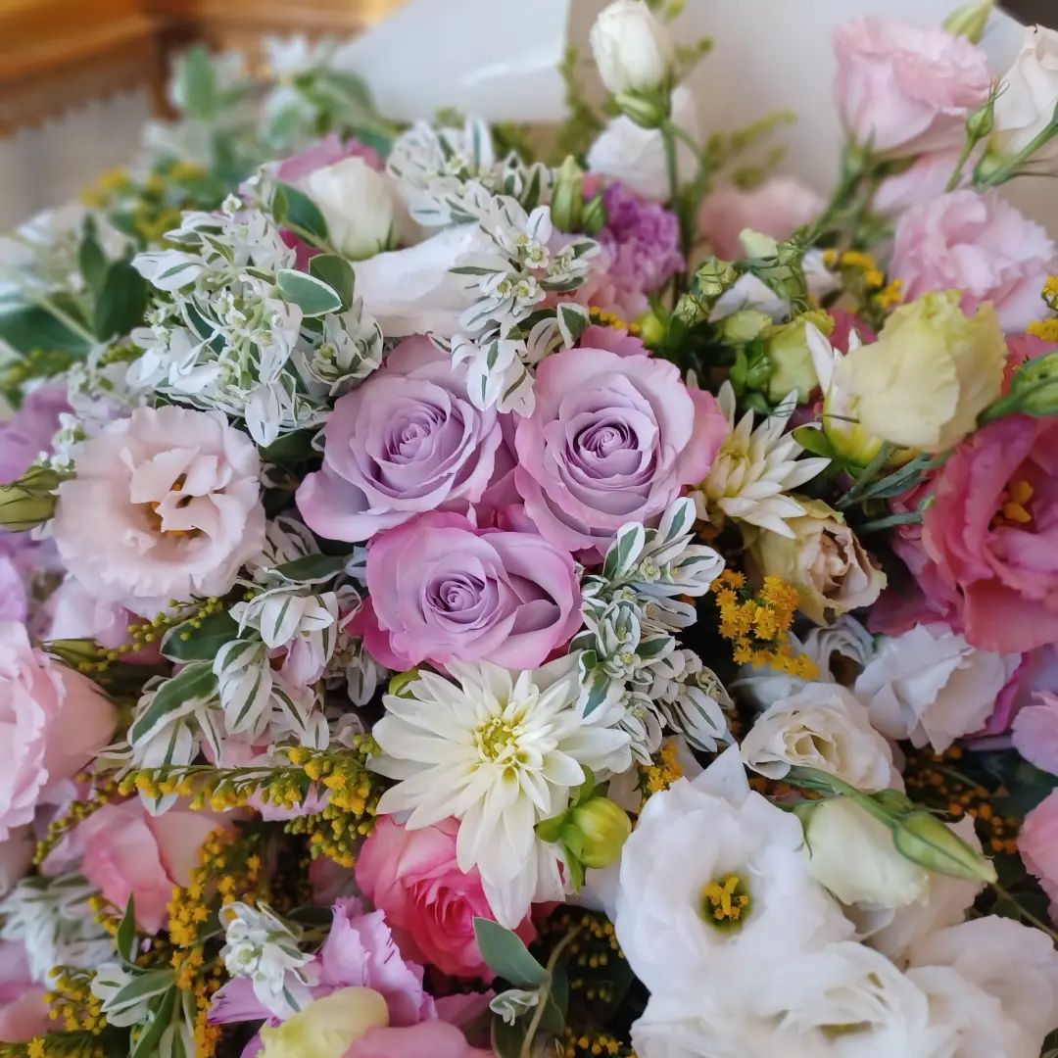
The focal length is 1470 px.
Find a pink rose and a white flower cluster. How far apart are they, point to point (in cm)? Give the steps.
Pink rose: at (609, 446), depth: about 39.4 cm
White flower cluster: at (649, 634), depth: about 39.5 cm
Offset across the image: about 5.2 cm
Depth offset = 39.5 - 39.4 = 0.1 cm
Total distance = sqrt(offset across the image^2 + depth offset^2) = sqrt(5.2^2 + 0.1^2) = 5.2 cm
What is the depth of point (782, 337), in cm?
42.1
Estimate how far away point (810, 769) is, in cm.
38.6
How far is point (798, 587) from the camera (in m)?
0.41
